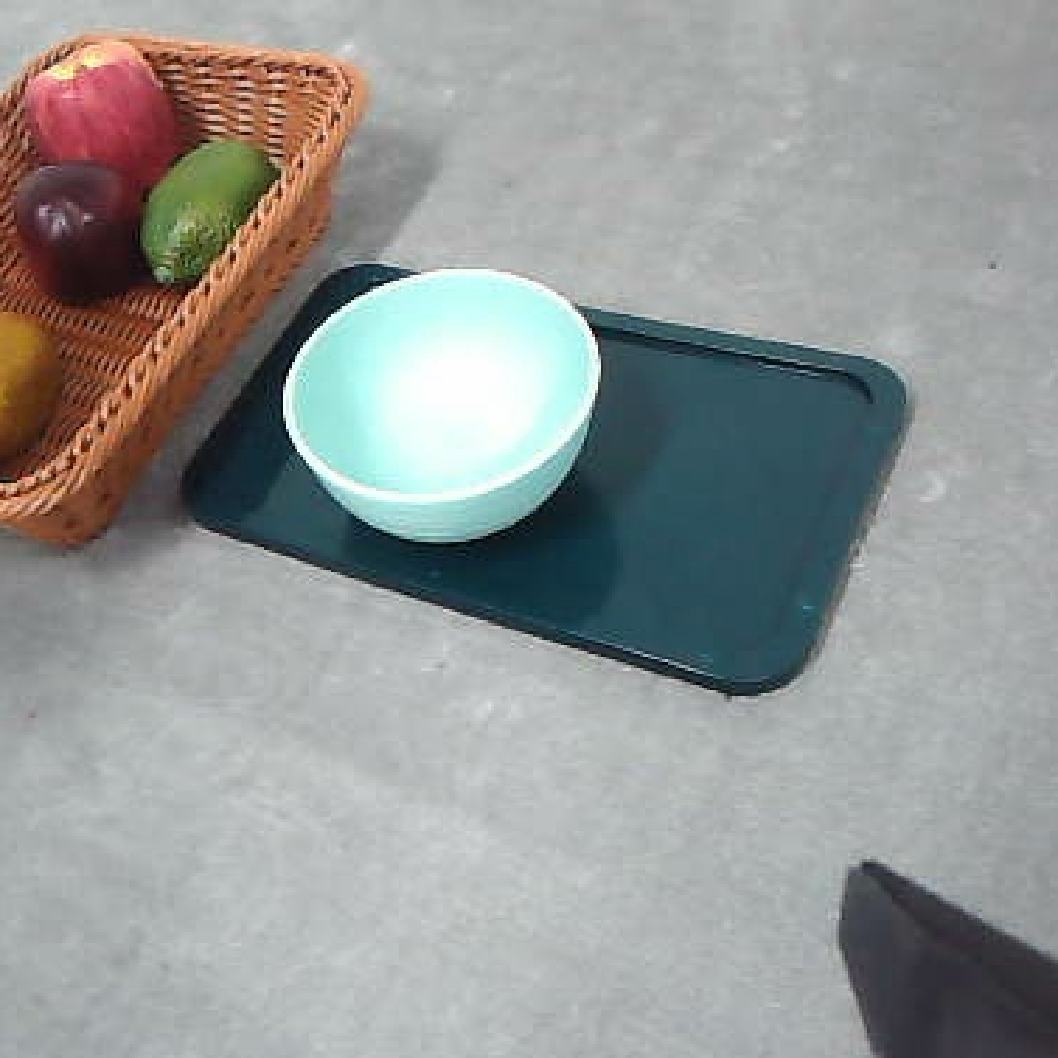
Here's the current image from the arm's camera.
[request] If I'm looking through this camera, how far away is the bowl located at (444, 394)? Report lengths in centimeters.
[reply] Approx. 51.7cm
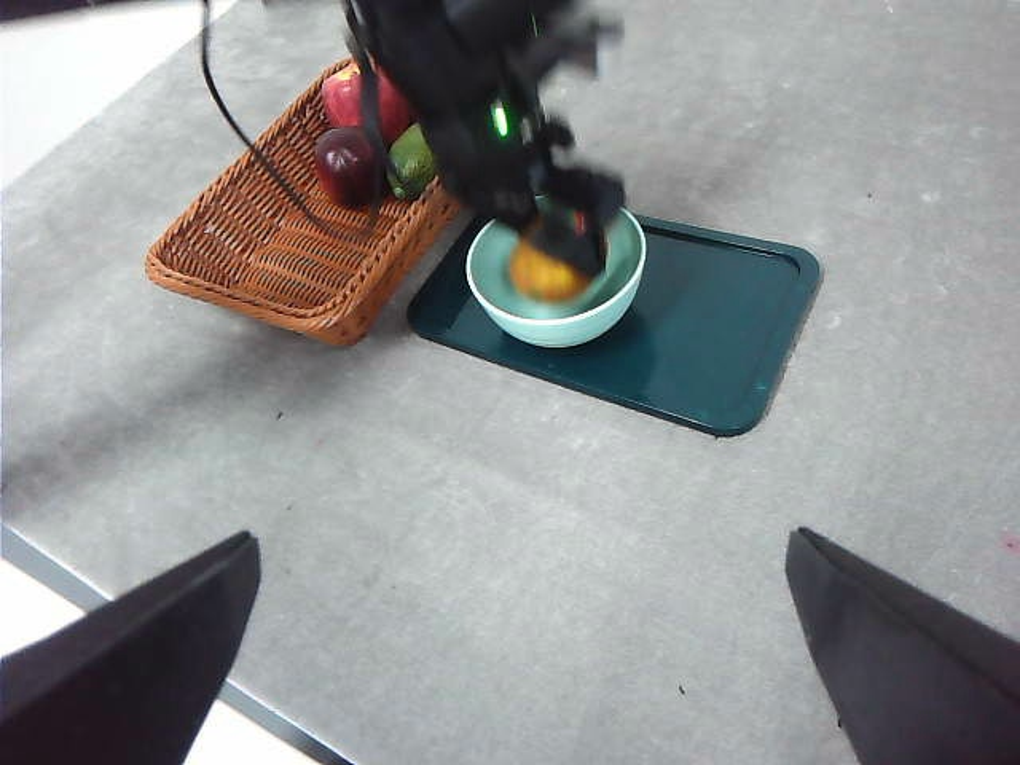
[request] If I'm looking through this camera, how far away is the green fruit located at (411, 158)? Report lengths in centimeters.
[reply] Approx. 56.1cm
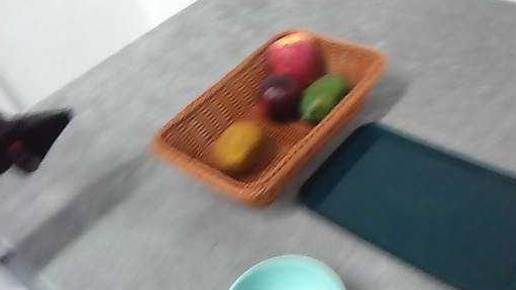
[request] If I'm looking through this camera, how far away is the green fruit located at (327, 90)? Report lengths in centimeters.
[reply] Approx. 58.5cm
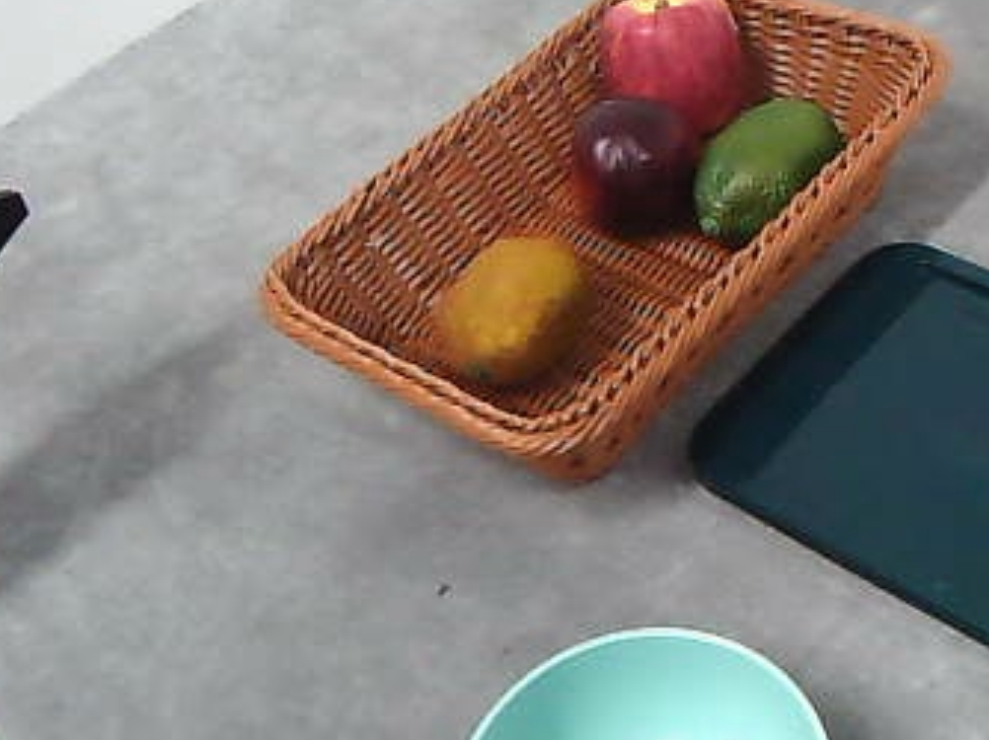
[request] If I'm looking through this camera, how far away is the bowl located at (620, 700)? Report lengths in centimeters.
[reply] Approx. 44.7cm
